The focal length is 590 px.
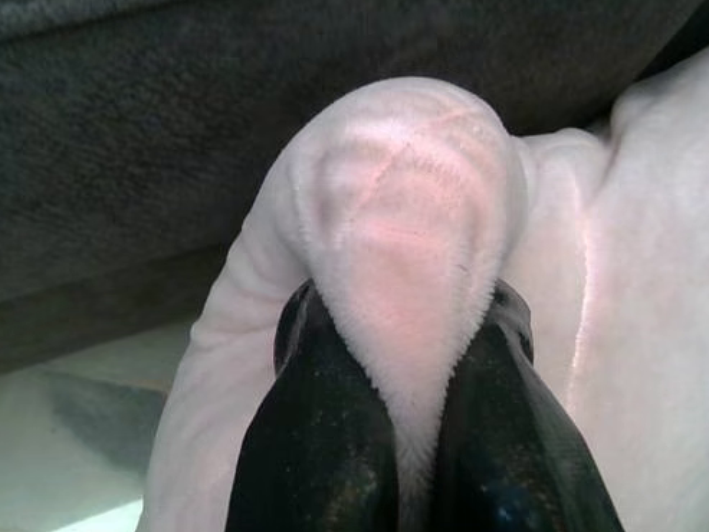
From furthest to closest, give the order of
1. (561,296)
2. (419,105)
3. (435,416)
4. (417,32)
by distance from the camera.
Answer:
(417,32)
(561,296)
(419,105)
(435,416)

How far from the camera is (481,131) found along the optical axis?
0.276ft

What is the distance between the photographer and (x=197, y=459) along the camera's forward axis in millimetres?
111

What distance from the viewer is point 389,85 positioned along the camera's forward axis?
9.6 cm

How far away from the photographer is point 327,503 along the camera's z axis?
0.178 feet

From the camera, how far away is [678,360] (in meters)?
0.12

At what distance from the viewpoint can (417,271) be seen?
0.07 metres

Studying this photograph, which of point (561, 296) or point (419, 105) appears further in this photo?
point (561, 296)

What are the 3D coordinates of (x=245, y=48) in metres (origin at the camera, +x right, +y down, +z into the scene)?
(-0.025, -0.050, 0.130)

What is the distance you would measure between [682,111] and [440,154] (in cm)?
15.0

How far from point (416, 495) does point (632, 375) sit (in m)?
0.07

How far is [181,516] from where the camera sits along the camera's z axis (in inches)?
4.12

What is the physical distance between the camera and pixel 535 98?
0.540 ft

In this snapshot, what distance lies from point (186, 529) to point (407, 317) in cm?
6.7

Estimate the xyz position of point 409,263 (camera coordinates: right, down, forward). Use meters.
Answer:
(0.006, 0.000, 0.067)

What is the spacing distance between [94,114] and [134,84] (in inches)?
0.52

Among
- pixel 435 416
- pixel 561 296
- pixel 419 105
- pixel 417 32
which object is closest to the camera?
pixel 435 416

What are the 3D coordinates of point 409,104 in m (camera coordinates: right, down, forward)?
(0.008, -0.024, 0.084)

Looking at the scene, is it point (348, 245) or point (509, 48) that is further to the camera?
point (509, 48)

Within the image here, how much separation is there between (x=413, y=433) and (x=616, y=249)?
93mm

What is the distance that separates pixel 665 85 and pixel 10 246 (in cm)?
21.8

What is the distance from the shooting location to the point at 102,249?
0.18 metres

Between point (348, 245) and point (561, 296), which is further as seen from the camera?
point (561, 296)
